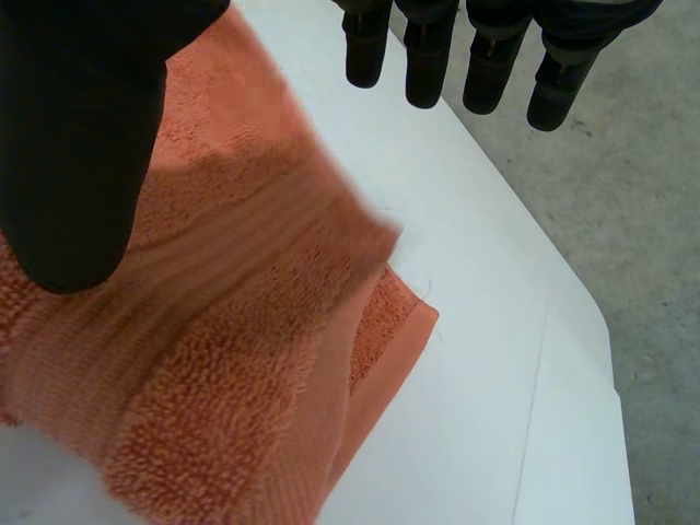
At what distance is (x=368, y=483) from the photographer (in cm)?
17.3

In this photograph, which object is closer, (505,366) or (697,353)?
(505,366)

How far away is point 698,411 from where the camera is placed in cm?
58.1

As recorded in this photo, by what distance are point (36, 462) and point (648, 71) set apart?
1.987ft

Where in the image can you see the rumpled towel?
(220, 360)

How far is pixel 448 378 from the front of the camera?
24.4 cm

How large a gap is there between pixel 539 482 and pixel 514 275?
7.62 inches

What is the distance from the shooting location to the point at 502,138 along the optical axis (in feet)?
1.85

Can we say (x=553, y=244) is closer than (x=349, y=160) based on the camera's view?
No

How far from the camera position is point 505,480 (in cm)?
23.5

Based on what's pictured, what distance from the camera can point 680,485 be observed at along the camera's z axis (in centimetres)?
63.1

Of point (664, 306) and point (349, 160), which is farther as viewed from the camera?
point (664, 306)

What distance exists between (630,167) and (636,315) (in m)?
0.20

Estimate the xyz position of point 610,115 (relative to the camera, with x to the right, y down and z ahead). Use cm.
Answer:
(31.1, -16.9, 50.1)

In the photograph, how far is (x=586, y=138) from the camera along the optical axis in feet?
1.71

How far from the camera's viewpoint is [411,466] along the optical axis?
0.632ft

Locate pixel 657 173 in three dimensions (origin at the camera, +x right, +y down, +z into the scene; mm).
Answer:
(367, -101, 502)

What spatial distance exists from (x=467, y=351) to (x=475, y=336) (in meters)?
0.02
